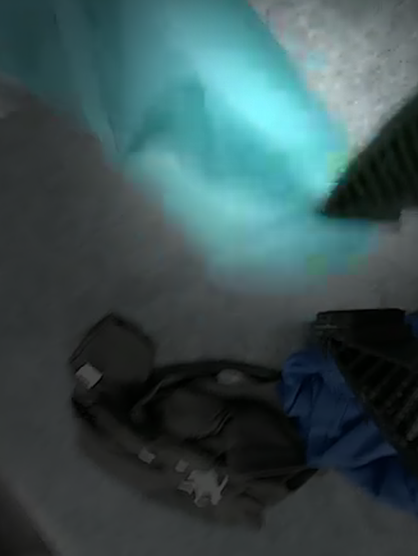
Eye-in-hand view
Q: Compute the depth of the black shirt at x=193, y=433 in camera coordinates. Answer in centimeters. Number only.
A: 40.3
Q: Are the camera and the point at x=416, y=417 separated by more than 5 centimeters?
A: Yes.
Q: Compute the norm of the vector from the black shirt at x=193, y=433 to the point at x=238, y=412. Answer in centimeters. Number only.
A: 3.5
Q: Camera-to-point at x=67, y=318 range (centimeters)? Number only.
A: 44.0
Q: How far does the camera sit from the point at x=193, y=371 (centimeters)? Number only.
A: 41.5
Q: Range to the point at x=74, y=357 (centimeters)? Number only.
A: 43.2
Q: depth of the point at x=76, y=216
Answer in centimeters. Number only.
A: 39.0
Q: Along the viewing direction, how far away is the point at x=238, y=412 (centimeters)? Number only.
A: 39.9
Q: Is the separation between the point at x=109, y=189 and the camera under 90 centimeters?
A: Yes.
